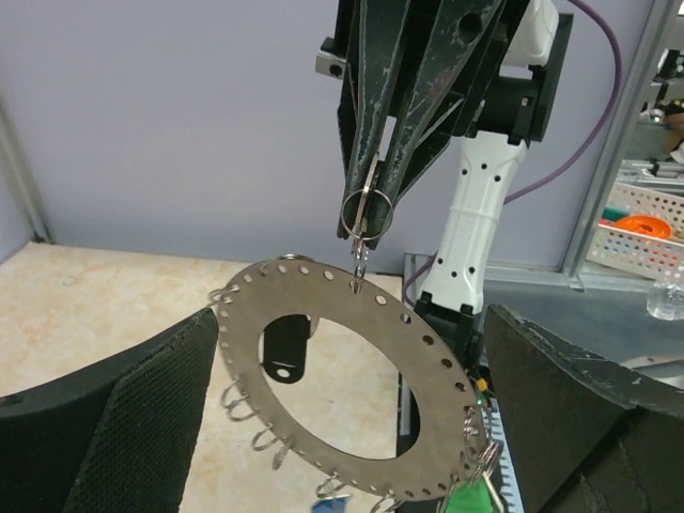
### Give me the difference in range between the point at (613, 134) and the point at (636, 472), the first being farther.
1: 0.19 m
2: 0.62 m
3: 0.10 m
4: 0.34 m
2

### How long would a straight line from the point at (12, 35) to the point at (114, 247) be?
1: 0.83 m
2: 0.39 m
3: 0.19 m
2

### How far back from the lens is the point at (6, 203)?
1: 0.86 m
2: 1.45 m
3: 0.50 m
1

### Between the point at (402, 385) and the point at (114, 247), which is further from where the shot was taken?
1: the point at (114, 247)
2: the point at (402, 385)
1

